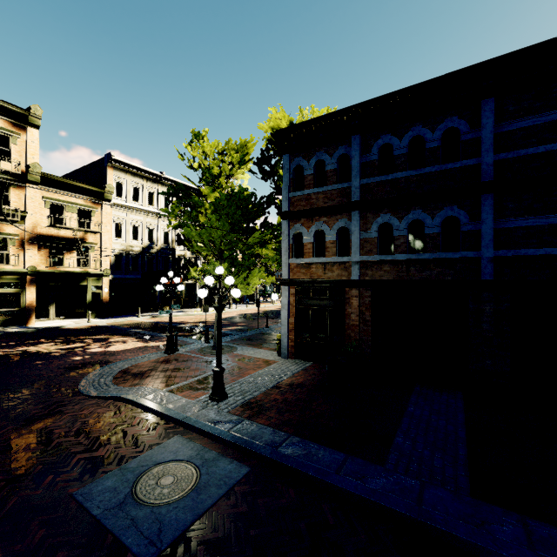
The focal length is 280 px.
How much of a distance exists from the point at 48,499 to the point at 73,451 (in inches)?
52.1

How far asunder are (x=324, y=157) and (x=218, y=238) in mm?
5560

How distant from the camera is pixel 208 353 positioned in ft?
41.0

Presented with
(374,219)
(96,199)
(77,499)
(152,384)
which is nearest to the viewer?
(77,499)

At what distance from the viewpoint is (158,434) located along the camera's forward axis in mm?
6207

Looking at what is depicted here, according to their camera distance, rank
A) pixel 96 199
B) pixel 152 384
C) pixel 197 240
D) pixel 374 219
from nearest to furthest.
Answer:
pixel 152 384, pixel 374 219, pixel 197 240, pixel 96 199

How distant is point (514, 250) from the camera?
25.9 feet

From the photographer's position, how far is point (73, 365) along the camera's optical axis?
11258 millimetres

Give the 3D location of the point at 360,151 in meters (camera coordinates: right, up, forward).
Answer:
(3.04, 4.69, 10.30)

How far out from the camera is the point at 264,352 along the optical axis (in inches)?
509

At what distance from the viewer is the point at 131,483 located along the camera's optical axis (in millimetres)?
4684

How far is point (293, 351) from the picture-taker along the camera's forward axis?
11734mm

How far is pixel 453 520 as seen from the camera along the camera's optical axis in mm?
3842

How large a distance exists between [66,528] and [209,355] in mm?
8497

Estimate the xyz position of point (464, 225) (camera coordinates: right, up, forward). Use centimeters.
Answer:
(572, 162, 858)

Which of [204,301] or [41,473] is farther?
[204,301]

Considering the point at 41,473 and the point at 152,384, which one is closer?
the point at 41,473

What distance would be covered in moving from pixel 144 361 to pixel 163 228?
2093cm

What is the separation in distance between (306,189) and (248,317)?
17041 mm

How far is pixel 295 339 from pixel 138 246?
2179 centimetres

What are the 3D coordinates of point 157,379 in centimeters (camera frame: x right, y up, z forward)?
(-404, -338, 927)

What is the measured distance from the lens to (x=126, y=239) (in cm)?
2614

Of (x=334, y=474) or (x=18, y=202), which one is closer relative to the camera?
(x=334, y=474)
